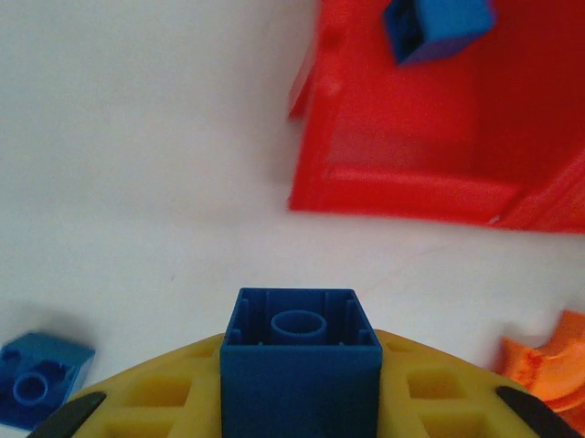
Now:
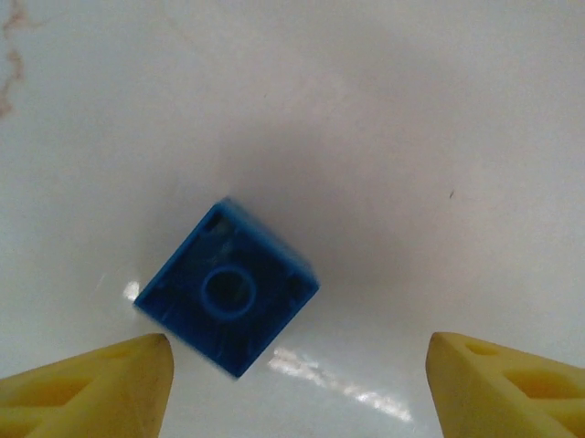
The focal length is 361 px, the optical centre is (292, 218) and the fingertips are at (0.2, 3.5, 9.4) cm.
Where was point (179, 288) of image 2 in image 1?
out of view
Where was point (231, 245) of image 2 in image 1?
[25, 364]
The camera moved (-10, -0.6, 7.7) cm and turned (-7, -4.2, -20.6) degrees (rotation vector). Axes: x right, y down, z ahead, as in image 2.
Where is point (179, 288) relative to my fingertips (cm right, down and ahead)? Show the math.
Match in image 1: out of view, so can't triangulate
Depth ≈ 8.4 cm
Right of the camera = (x − centre x) × depth ÷ focal length = (179 − 292) × 8.4 ÷ 361 = -2.6 cm
Down from the camera = (y − centre y) × depth ÷ focal length = (288 − 218) × 8.4 ÷ 361 = 1.6 cm
From the fingertips = (right, down, depth) − fingertips = (-2.6, 1.6, 8.4) − (0.2, 3.5, 9.4) = (-2.8, -1.9, -1.0) cm
Would the fingertips close on that exact spot? no
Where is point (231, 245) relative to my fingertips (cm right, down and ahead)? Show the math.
Match in image 1: (25, 364)
Lens distortion: small
Corrected for the turn = (25, 364) rotated by (7, 4.2, 20.6) degrees = (46, 220)
Parallax in x = 46 − 231 = -185 px
Pixels from centre = 46 − 292 = -246 px
Depth = (focal length × move right − pixels from centre × move ahead) ÷ parallax = (361 × (-10) − (-246) × 7.7) ÷ (-185) = (-3610 − (-1894.2)) ÷ (-185) = -1715.8 ÷ (-185) = 9.3 cm
Right of the camera = (x − centre x) × depth ÷ focal length = (231 − 292) × 9.3 ÷ 361 = -1.6 cm
Down from the camera = (y − centre y) × depth ÷ focal length = (245 − 218) × 9.3 ÷ 361 = 0.7 cm
From the fingertips = (right, down, depth) − fingertips = (-1.6, 0.7, 9.3) − (0.2, 3.5, 9.4) = (-1.8, -2.8, -0.1) cm
Would the fingertips close on that exact spot? no
